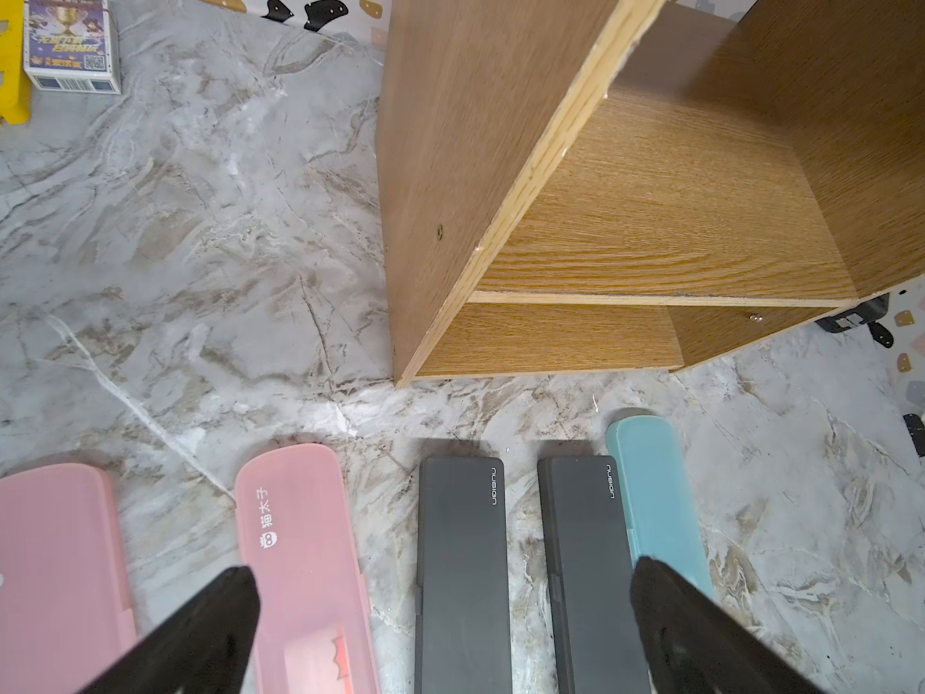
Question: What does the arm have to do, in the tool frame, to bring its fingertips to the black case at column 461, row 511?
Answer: Right by 1.2 centimetres, down by 14.6 centimetres and forward by 15.9 centimetres

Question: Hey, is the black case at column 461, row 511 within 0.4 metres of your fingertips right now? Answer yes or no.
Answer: Yes

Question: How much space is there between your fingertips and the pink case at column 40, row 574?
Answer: 29.4 centimetres

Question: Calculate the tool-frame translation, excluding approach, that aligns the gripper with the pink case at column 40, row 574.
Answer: Left by 24.8 centimetres and down by 12.7 centimetres

